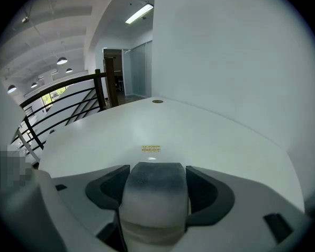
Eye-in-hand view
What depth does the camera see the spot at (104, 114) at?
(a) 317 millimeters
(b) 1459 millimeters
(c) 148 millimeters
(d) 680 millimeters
(a)

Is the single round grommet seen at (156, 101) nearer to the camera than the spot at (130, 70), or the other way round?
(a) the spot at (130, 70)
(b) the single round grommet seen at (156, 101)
(b)

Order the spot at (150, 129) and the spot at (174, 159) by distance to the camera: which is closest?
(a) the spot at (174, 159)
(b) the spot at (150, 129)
(a)

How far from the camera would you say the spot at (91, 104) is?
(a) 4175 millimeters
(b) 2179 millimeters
(b)

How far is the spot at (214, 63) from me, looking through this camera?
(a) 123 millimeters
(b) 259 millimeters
(b)

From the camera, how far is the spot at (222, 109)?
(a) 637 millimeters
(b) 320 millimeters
(b)

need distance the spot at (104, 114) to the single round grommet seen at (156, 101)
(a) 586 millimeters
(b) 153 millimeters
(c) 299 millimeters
(c)

